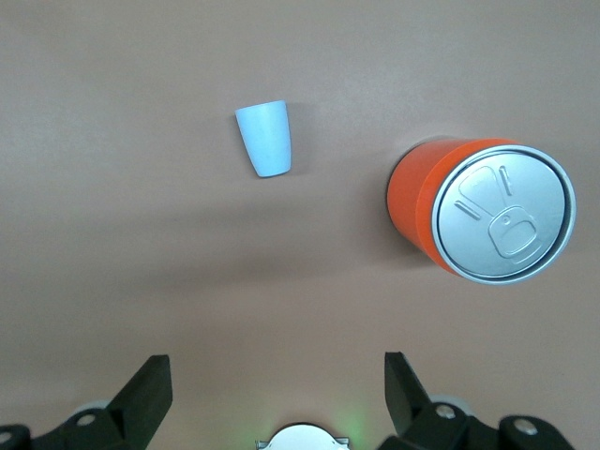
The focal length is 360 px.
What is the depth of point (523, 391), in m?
0.683
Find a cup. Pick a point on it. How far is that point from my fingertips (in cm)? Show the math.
Where the fingertips would meet: at (278, 358), depth ≈ 16.4 cm
Cup: at (263, 138), depth ≈ 53.8 cm
Forward = object depth - fingertip depth = 53.8 - 16.4 = 37.4 cm
Right of the fingertips ≈ -4.6 cm
Down from the fingertips ≈ -19.1 cm
Straight-line distance = sqrt(forward^2 + right^2 + down^2) = sqrt(37.4^2 + (-4.6)^2 + (-19.1)^2) = 42.2 cm
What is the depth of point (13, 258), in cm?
64.0
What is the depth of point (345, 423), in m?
0.705
